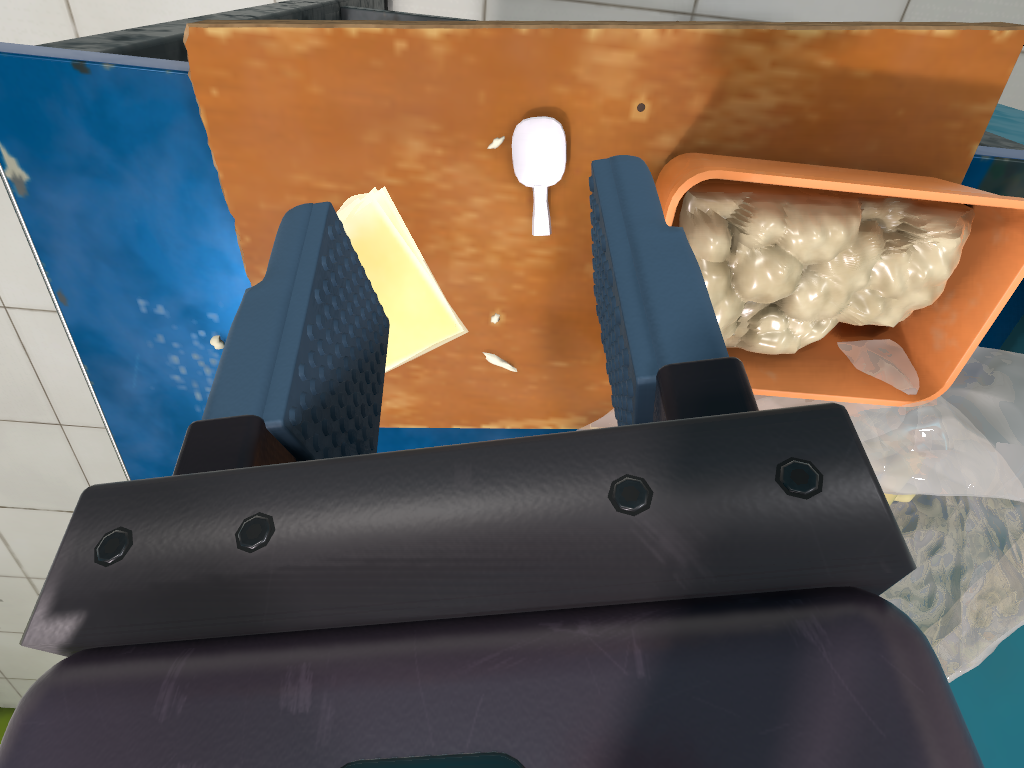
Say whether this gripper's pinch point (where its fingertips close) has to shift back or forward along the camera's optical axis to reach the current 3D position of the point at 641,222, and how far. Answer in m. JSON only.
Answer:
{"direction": "back", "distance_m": 0.031}

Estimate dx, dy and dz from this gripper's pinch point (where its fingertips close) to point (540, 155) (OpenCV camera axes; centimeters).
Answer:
(1.9, -6.1, 10.1)

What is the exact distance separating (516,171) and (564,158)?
19 millimetres

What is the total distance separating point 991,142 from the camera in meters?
0.291

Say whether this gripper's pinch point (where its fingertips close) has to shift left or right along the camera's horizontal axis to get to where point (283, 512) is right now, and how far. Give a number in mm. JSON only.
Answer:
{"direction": "left", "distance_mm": 19}

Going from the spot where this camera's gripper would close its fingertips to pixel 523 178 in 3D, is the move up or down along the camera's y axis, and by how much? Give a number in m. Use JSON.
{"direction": "up", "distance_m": 0.053}

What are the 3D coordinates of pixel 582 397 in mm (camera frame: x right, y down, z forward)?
(36, 7, 301)

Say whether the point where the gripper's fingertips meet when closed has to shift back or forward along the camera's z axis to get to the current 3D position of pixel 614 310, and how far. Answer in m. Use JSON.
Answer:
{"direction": "back", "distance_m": 0.036}

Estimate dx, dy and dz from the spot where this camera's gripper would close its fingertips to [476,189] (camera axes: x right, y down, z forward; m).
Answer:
(-0.007, -0.051, 0.111)

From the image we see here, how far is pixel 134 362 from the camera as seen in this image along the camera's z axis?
0.315 m

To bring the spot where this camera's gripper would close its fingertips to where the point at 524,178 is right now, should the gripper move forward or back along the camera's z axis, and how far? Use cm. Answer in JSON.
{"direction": "forward", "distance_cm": 10.5}

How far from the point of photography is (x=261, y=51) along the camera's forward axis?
0.210m

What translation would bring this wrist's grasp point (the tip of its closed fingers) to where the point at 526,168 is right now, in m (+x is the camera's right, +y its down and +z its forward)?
(0.014, -0.057, 0.104)

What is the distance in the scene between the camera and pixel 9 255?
107.1 cm

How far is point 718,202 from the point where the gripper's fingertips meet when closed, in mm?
120

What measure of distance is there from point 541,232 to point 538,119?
0.046m

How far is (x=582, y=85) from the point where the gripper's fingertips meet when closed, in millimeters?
124

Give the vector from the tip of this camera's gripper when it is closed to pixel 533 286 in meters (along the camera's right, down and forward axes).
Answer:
(0.018, -0.015, 0.136)

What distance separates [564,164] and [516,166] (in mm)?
19

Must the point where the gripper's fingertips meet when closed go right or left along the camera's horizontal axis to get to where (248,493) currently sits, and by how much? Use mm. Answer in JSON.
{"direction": "left", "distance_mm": 24}
